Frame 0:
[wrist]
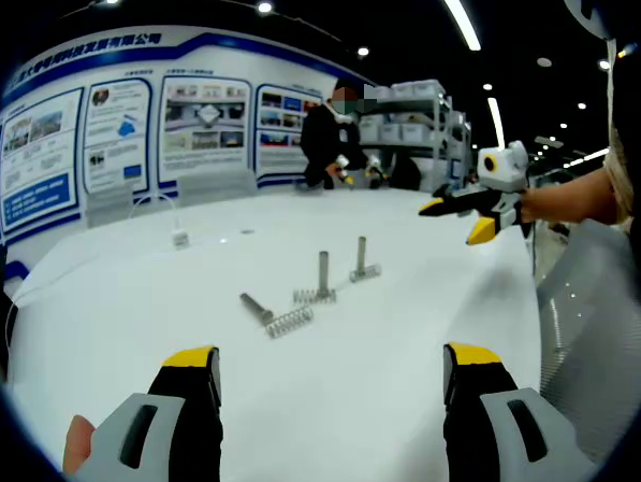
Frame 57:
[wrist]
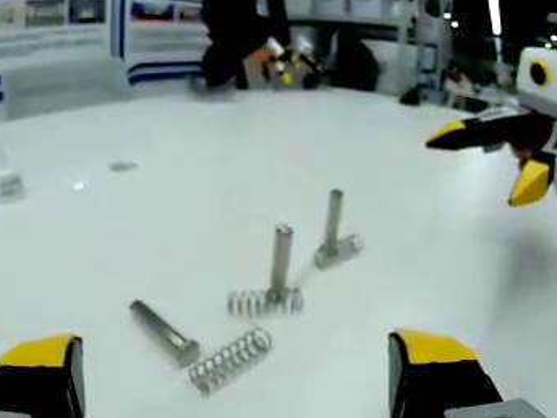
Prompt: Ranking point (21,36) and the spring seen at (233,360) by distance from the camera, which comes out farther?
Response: Point (21,36).

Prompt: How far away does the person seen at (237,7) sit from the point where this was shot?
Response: 138.9 centimeters.

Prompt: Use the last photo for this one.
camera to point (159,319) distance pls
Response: 19.4 centimeters.

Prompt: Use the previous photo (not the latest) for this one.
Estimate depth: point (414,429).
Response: 10.7 centimeters.

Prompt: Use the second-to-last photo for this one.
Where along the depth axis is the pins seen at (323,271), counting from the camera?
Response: 26.9 centimeters.

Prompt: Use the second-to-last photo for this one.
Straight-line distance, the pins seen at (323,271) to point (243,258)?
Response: 18.3 centimeters.

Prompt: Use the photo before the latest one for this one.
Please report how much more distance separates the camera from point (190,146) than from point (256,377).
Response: 156.6 centimeters.

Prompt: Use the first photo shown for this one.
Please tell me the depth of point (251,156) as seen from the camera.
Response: 219.2 centimeters.

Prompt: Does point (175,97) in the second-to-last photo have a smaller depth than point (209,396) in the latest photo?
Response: No.

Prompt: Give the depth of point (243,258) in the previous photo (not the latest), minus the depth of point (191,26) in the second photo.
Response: -191.9 centimeters.

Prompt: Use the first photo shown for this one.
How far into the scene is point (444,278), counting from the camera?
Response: 32.2 centimeters.

